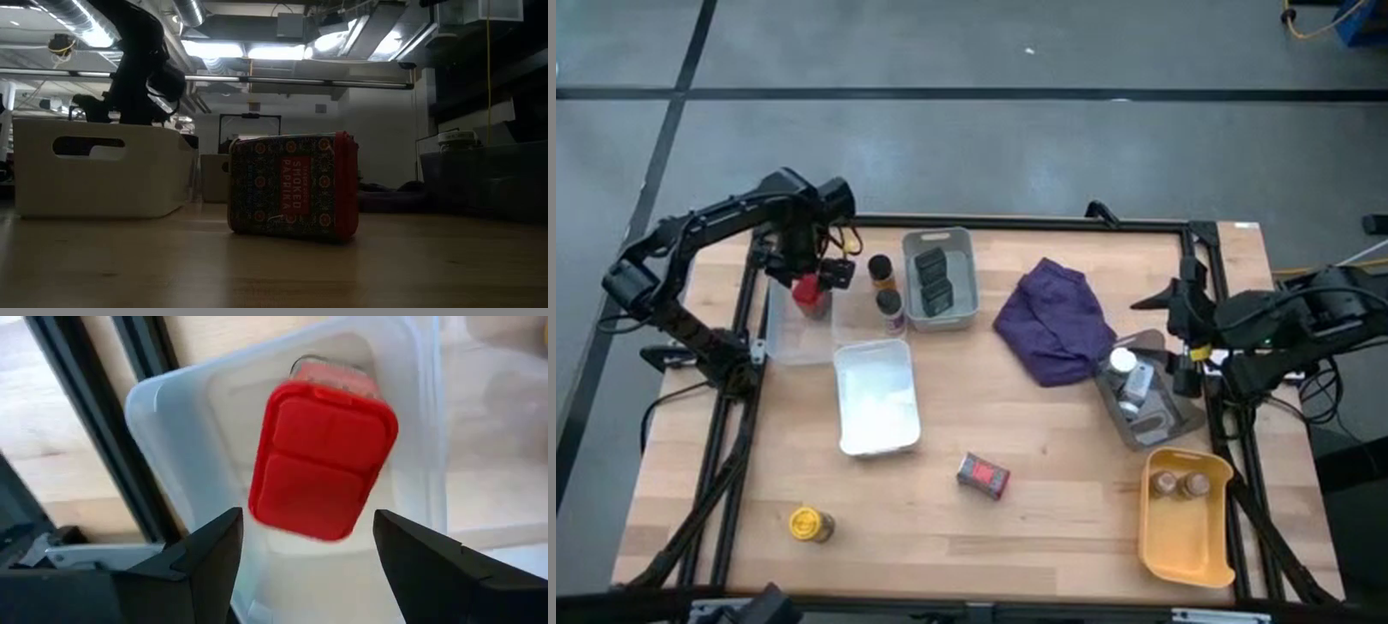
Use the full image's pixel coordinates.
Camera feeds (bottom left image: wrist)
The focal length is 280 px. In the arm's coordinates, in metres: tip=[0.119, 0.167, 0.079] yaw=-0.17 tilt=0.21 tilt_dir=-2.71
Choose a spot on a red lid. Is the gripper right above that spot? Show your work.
Red lid: pixel (320, 461)
Going straight down, the gripper lands at: (304, 510)
Error right in the picture ≈ 0.006 m
Error up in the picture ≈ 0.024 m
Picture right, in the arm's axes = (cos(yaw), sin(yaw)) = (cos(-0.17), sin(-0.17)) = (0.986, -0.169)
Picture up, in the arm's axes = (-sin(yaw), cos(yaw)) = (0.169, 0.986)
Move = error right · picture right + error up · picture up = 0.006 · (0.986, -0.169) + 0.024 · (0.169, 0.986) = (0.010, 0.023) m
Goal = tip + move = (0.119, 0.167) + (0.010, 0.023) = (0.129, 0.190) m
Length of the move = √(0.010² + 0.023²) = 0.025 m
Lined up (within 0.02 m)? 0.025 ≥ 0.02, so no
